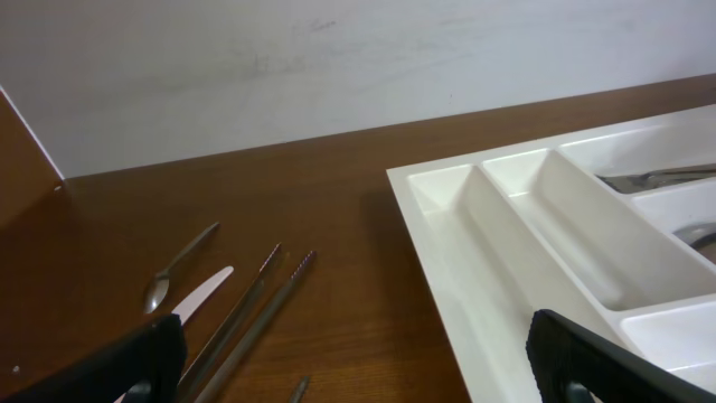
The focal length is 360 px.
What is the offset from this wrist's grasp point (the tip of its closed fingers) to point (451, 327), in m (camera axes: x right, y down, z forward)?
(0.056, 0.042, 0.124)

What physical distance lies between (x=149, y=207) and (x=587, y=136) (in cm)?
57.0

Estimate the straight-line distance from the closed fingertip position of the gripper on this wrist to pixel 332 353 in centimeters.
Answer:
20.2

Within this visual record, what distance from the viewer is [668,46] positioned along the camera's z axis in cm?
56.0

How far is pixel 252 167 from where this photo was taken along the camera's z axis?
1.865ft

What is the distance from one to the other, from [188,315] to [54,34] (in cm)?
50.0

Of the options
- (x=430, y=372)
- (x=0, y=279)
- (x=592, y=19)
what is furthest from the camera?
(x=592, y=19)

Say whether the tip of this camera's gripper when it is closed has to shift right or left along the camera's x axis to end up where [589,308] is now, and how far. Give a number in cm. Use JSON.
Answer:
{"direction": "right", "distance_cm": 14.7}

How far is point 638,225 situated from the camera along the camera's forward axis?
0.917 ft

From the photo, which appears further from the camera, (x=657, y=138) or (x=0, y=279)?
(x=0, y=279)

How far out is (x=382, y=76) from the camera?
57.3 centimetres

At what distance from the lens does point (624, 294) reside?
0.919ft

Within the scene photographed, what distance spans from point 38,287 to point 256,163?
11.99 inches

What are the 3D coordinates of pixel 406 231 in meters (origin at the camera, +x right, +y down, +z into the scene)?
(0.049, 0.030, 0.385)

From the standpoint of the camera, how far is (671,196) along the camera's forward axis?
310 millimetres

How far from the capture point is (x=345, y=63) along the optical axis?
0.561 m

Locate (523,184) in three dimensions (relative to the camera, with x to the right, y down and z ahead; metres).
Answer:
(0.180, -0.021, 0.400)

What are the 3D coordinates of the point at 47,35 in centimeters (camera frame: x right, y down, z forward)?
(-46.1, -24.7, 53.1)

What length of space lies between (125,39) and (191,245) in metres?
0.352

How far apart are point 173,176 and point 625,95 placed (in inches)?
28.91

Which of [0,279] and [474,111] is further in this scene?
[474,111]

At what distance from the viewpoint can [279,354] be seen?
11.23 inches

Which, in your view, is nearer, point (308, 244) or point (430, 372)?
point (430, 372)

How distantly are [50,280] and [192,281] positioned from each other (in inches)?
7.43

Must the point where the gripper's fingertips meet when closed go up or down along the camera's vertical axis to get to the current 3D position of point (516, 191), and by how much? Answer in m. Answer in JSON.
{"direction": "up", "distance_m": 0.046}

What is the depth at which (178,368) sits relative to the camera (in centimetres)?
9.3

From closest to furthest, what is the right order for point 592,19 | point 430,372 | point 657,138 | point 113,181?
1. point 430,372
2. point 657,138
3. point 592,19
4. point 113,181
